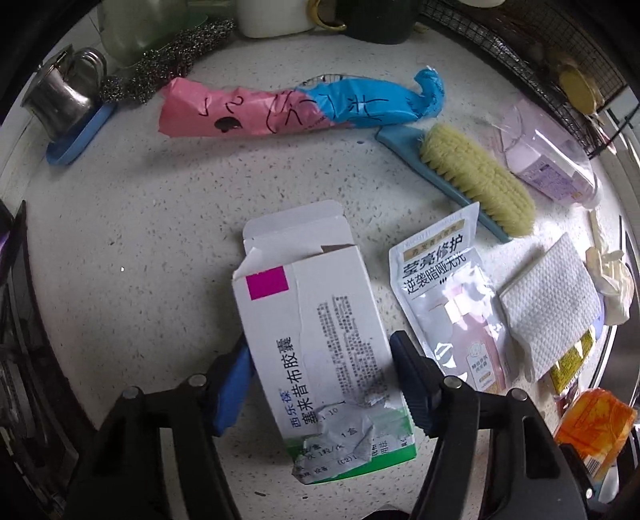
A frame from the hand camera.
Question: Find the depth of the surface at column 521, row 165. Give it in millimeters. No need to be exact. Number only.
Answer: 126

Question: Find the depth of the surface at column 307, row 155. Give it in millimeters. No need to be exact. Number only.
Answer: 141

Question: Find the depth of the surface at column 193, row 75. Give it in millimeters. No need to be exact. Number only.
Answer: 156

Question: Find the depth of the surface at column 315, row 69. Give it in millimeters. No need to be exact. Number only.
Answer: 158

